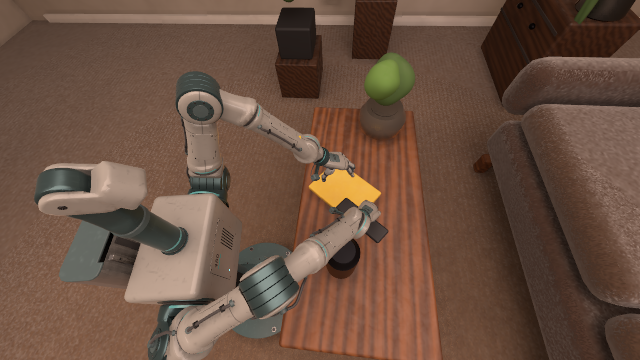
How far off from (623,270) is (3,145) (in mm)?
4261

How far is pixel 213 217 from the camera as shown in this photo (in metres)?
0.625

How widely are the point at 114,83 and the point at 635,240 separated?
13.025 ft

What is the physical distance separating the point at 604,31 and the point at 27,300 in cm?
409.1

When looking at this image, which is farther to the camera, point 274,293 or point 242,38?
point 242,38

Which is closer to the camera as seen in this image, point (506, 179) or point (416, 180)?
point (416, 180)

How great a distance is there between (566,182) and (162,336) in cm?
158.1

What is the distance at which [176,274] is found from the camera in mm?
544

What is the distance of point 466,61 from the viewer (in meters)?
2.490

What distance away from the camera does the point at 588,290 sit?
3.277 ft

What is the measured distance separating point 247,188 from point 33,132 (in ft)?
7.309

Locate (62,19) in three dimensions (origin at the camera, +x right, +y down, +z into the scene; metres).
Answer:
(-3.415, -2.128, 3.202)

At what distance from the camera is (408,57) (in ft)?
8.409

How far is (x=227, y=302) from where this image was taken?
45.0 centimetres

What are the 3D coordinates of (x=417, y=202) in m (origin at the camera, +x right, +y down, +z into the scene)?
(0.481, 0.111, 1.190)

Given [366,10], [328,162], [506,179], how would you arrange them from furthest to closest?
[366,10] > [506,179] > [328,162]

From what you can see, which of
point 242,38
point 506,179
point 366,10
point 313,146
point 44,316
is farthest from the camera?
point 242,38

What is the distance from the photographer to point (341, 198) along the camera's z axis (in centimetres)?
118.6

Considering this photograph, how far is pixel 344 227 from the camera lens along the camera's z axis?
24.92 inches

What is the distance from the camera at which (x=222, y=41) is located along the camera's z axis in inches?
112.59

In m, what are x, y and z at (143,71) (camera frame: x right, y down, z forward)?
(-1.936, -1.190, 2.648)

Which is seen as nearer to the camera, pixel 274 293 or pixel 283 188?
pixel 274 293

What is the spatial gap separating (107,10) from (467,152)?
14.812 ft
